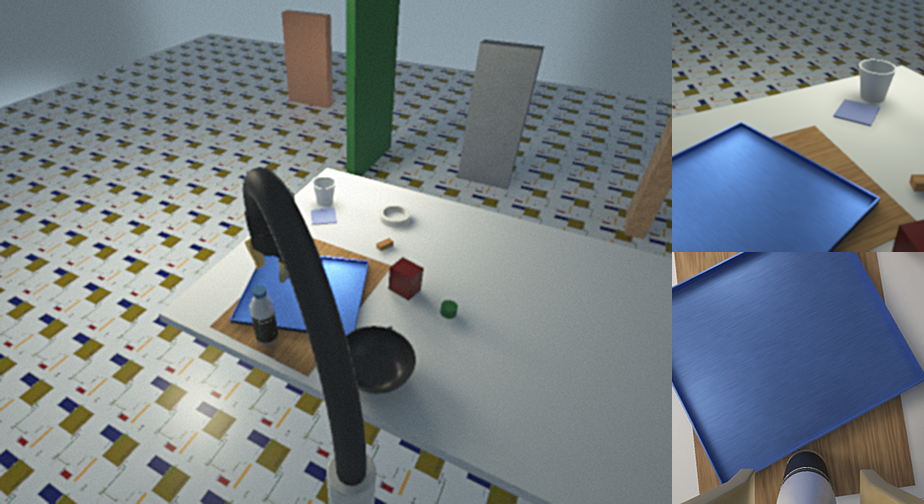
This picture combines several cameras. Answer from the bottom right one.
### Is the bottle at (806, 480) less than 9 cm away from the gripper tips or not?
yes

